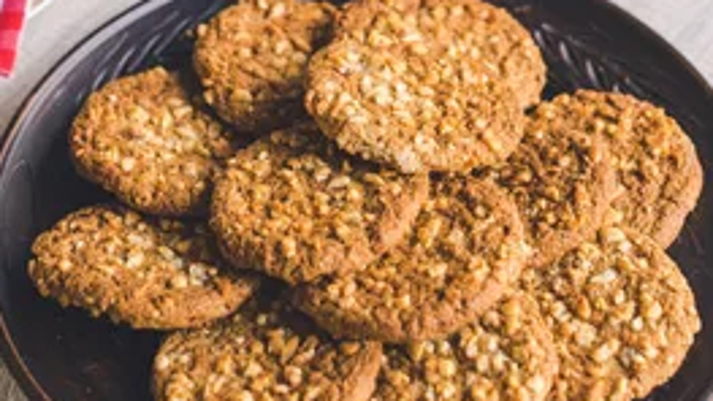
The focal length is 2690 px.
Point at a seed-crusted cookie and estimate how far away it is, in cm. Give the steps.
Position in the image: (429, 269)
Edge pixels: (326, 329), (519, 215)
Size in the image = √((519 - 326)² + (329 - 215)²) = 224 px
True size ≈ 7.0 cm
Distance from the camera = focal length × true size / size in the image = 2690 × 7.0 / 224 = 84.1 cm
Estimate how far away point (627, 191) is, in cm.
88.2
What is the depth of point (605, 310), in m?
0.85
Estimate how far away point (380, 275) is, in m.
0.84
